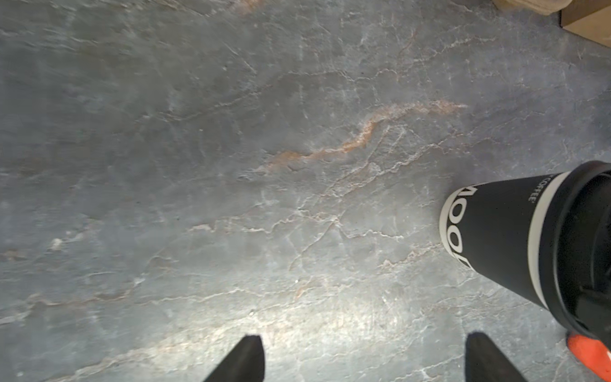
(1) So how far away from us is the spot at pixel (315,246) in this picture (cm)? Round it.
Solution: Around 22 centimeters.
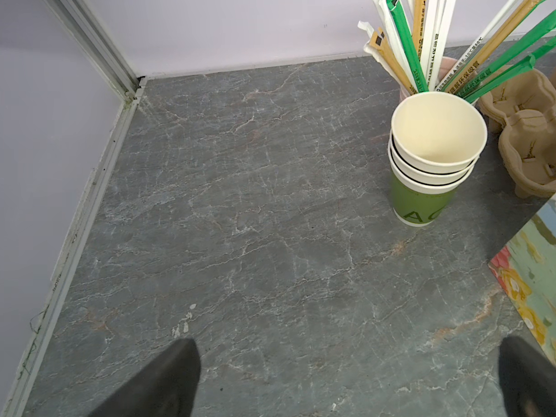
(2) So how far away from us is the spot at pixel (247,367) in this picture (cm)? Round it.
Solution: Around 35 centimeters.
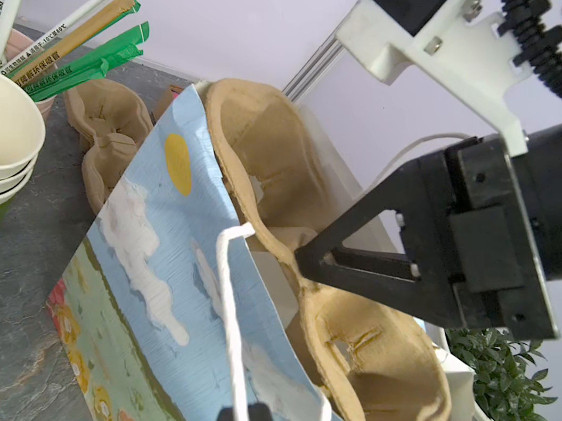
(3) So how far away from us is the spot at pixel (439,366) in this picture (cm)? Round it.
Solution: Around 23 centimeters.
